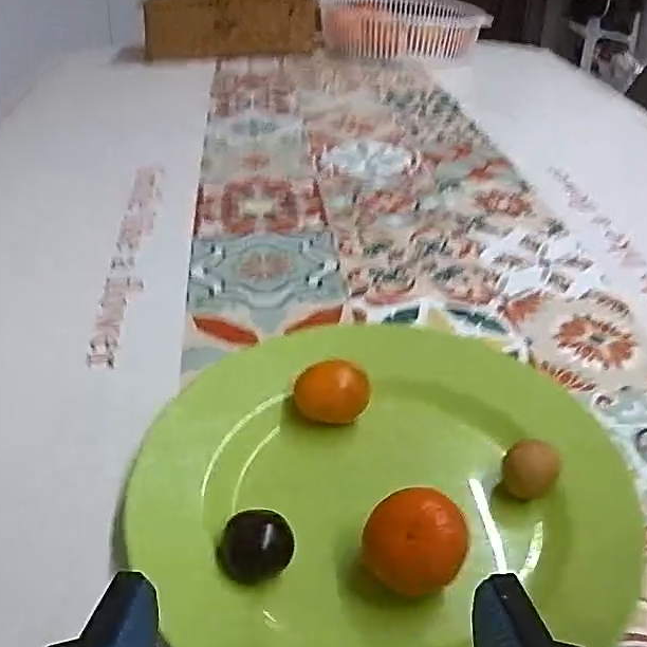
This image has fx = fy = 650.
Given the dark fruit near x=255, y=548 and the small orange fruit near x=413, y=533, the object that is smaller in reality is the dark fruit.
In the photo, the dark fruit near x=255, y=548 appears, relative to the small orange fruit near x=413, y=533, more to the left.
